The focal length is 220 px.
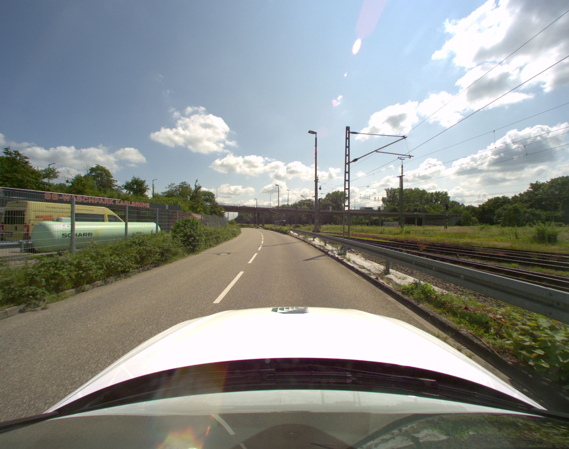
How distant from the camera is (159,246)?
900cm

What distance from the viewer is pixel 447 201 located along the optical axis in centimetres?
4151

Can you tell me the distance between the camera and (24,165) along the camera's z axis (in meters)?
36.1

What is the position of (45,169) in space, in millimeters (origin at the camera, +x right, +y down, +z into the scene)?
(-47693, -10874, 44879)

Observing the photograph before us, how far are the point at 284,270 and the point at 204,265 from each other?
328 centimetres

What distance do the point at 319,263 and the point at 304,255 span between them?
2291 millimetres

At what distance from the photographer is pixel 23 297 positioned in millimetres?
4432

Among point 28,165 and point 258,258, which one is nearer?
point 258,258

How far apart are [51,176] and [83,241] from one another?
5285cm

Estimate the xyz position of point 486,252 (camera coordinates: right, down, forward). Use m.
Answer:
(12.54, 1.73, 13.72)

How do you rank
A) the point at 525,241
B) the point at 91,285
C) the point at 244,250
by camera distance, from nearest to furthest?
the point at 91,285 < the point at 244,250 < the point at 525,241

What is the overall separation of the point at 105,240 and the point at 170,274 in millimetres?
6069

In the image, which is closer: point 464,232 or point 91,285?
point 91,285

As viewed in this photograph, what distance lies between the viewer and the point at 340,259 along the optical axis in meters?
8.69

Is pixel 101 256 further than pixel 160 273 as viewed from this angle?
No

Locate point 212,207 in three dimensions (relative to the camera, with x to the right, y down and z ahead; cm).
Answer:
(-2383, -565, 7384)

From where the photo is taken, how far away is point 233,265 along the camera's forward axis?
8.24m

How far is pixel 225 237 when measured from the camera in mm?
20201

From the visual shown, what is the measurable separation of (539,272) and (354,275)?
6.39 m

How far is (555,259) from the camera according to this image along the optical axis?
10.7 meters

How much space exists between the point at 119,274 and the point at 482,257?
51.7 ft

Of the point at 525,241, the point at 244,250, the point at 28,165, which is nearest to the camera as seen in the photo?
the point at 244,250

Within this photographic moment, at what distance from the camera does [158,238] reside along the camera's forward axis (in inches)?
362
